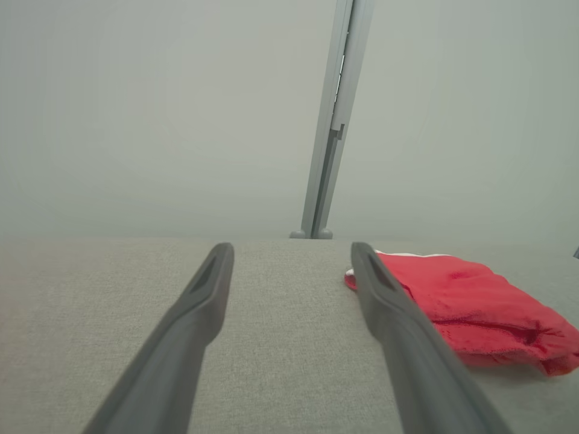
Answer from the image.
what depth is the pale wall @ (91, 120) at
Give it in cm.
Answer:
That's 54.9 cm.
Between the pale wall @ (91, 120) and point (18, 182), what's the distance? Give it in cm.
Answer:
I get 19.5 cm.
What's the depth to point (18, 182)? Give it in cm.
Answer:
Point (18, 182) sits about 56.5 cm away.
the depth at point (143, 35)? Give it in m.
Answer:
I'd say 0.514 m.
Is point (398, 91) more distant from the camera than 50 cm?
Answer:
yes
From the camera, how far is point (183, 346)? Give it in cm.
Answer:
Point (183, 346) sits about 6.3 cm away.
